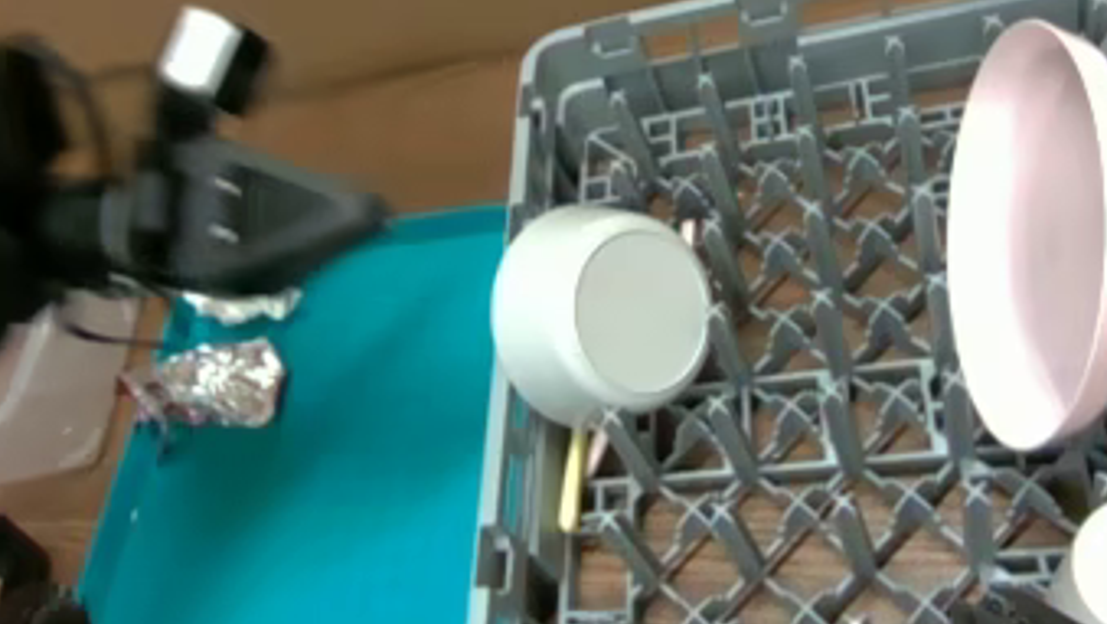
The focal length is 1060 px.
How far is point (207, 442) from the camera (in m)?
0.719
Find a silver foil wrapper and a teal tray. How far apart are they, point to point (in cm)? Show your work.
Silver foil wrapper: at (213, 387), depth ≈ 70.4 cm
Teal tray: at (279, 563), depth ≈ 64.2 cm
Gap across the image ≈ 11.4 cm
Depth gap = 70.4 - 64.2 = 6.2 cm
Distance = sqrt(gap across the image^2 + depth gap^2) = sqrt(11.4^2 + 6.2^2) = 13.0 cm
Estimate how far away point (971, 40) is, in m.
0.633
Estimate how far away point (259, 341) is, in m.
0.733
